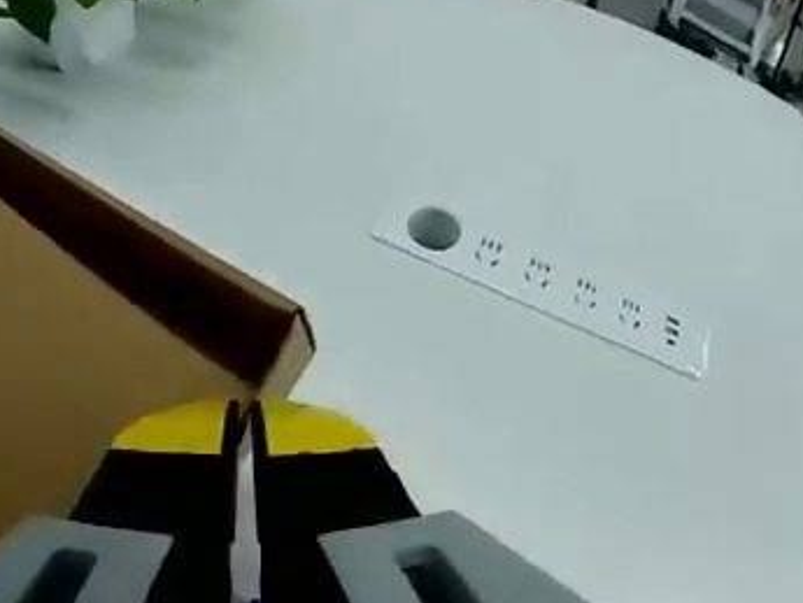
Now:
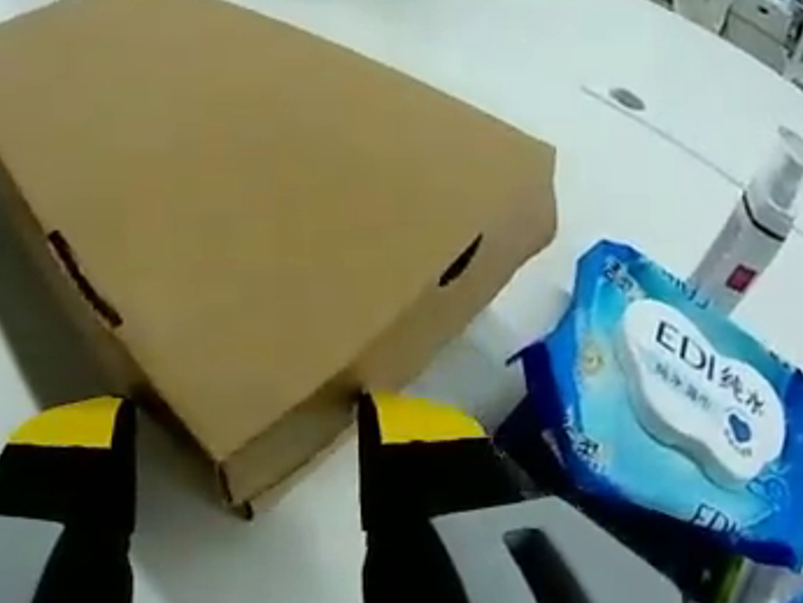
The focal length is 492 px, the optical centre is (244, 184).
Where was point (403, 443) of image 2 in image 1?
on the gripper
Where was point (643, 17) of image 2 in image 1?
[492, 21]
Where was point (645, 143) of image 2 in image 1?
[443, 317]
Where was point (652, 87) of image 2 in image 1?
[483, 176]
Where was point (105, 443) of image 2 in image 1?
on the gripper
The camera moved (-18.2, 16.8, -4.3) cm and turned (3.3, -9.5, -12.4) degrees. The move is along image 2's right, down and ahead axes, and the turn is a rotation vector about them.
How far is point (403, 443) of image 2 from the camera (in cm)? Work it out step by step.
In image 1: it moves with the camera, so can't triangulate
Depth ≈ 8.3 cm
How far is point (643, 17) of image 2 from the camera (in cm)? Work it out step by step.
In image 1: (492, 21)
Lens distortion: too large to triangulate
Depth ≈ 56.4 cm
